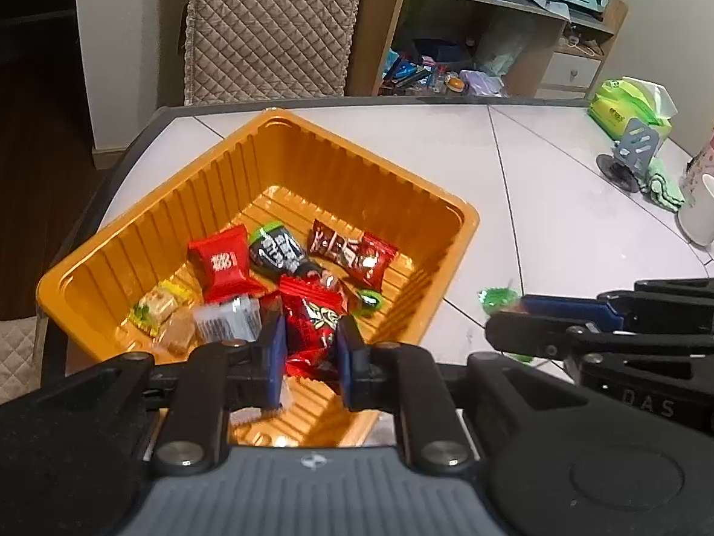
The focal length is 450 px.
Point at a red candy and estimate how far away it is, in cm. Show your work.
Pixel: (221, 258)
Opposite edges: (201, 274), (248, 259)
Span in the image = sqrt((248 - 201)^2 + (274 - 259)^2) = 49 px
True span: about 3.8 cm
Distance = focal length * true span / span in the image = 450 * 3.8 / 49 = 34.9 cm
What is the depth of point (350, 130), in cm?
53.1
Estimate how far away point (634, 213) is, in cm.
53.0
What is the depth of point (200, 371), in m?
0.088
